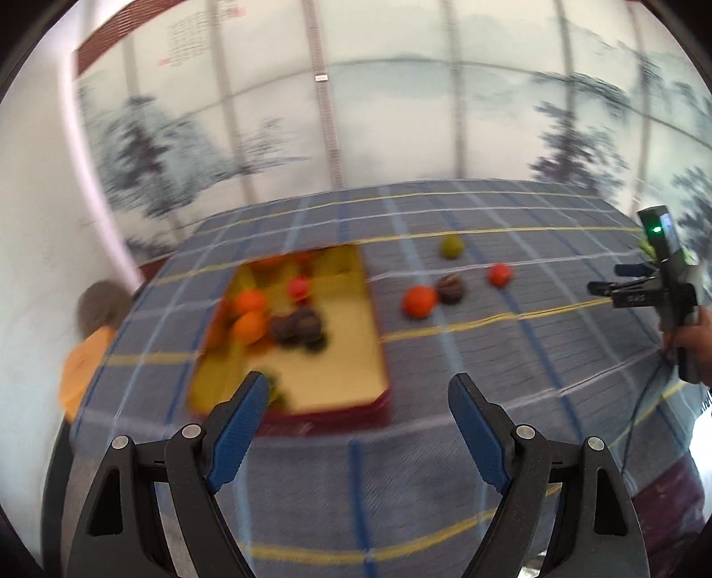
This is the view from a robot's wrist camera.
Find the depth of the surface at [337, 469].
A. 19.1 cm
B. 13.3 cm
A. 19.1 cm
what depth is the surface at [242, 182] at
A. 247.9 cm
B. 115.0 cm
B. 115.0 cm
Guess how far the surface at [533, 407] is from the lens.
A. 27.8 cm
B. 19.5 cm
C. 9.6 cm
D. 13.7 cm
B. 19.5 cm
